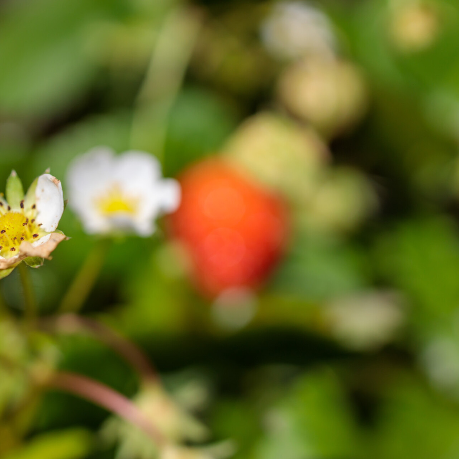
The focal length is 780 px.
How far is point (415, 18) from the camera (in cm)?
19.9
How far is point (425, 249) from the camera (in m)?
0.200
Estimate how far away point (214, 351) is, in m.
0.175
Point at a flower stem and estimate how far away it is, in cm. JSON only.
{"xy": [105, 400], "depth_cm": 12.9}
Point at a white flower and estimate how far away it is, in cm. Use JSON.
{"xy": [120, 190], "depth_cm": 13.4}
